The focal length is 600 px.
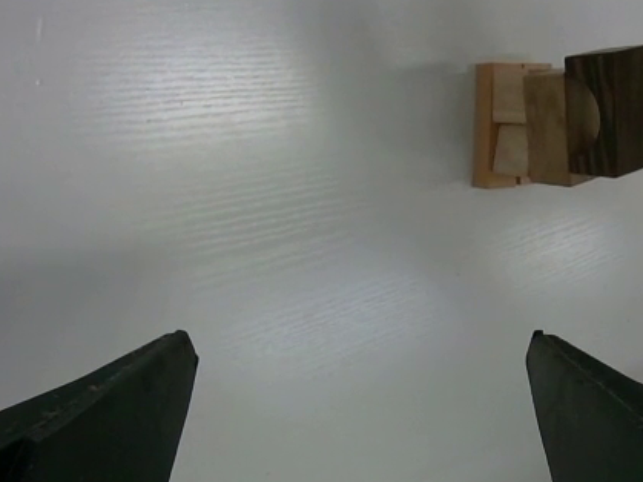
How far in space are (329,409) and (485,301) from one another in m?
0.13

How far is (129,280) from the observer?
292 millimetres

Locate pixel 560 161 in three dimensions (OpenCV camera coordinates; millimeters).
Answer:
(127, -42, 311)

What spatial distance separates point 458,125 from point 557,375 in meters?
0.26

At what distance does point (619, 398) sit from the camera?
92 millimetres

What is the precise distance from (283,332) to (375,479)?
0.418 feet

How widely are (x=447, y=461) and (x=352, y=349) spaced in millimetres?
125

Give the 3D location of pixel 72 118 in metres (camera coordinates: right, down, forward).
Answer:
(-0.105, -0.052, 0.271)

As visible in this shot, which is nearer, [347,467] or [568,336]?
[347,467]

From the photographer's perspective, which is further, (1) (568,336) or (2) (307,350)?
(1) (568,336)

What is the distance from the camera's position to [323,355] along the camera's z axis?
0.35m

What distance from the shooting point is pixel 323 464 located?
36.1cm

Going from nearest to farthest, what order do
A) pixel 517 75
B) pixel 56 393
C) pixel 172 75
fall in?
pixel 56 393, pixel 172 75, pixel 517 75

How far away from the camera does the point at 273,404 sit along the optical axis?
1.111 feet

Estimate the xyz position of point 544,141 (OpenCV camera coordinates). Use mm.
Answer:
(121, -54, 318)

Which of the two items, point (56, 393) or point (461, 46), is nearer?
point (56, 393)

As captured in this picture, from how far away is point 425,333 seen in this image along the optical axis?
1.240ft

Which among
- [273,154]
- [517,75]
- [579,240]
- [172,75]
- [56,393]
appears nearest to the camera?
[56,393]

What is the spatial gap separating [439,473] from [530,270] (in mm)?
156

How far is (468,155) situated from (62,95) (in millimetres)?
223

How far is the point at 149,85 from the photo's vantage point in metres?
0.28

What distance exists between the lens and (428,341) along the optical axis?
380mm

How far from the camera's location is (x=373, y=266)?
0.35m
